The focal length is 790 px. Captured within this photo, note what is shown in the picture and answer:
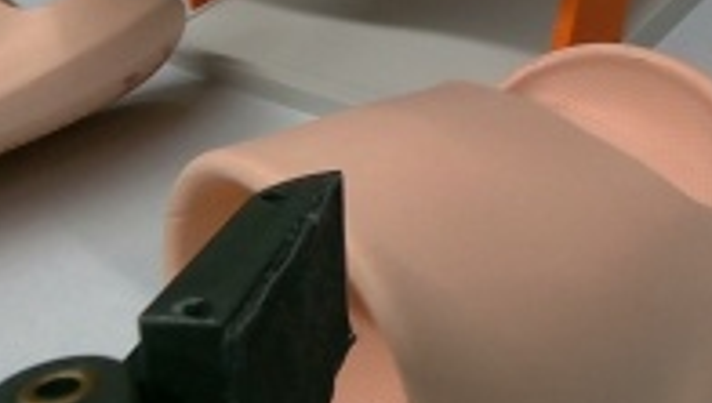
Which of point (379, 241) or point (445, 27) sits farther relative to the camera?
point (445, 27)

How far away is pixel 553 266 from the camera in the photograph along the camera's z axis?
0.129 m

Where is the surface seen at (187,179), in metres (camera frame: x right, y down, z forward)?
(-0.030, -0.004, 0.156)

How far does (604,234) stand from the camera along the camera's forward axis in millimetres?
138

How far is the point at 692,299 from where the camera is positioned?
0.461 ft

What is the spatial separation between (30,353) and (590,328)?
19.3 centimetres

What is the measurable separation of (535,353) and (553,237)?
0.072 feet

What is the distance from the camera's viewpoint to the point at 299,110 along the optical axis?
1.076 ft

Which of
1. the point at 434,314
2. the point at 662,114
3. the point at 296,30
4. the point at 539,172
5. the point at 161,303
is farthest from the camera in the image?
the point at 296,30

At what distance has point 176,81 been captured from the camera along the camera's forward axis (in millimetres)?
387

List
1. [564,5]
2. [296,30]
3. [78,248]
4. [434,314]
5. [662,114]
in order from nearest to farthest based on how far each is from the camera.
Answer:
[434,314] < [662,114] < [564,5] < [78,248] < [296,30]

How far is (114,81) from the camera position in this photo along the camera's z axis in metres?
0.329

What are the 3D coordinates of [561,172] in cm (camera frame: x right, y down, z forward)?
(3.9, -0.5, 14.5)

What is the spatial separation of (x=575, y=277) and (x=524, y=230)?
0.012 metres

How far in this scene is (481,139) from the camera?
0.150 meters

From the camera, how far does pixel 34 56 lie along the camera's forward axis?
12.41 inches

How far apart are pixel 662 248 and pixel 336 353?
78 mm

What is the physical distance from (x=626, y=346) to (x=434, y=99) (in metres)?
0.067

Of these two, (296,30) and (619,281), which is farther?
(296,30)

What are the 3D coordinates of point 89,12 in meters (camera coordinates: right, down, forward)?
(-0.099, -0.072, 0.320)

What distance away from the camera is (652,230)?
143 millimetres

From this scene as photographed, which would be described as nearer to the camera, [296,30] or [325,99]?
[325,99]
